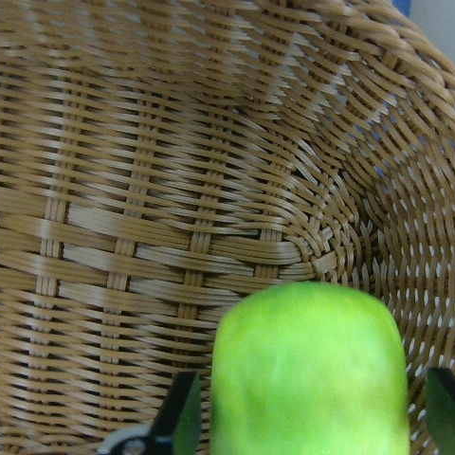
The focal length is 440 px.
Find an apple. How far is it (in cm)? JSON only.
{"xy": [309, 379], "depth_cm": 14.3}
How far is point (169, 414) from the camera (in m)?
0.122
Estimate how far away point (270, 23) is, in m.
0.176
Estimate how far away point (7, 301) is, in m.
0.201
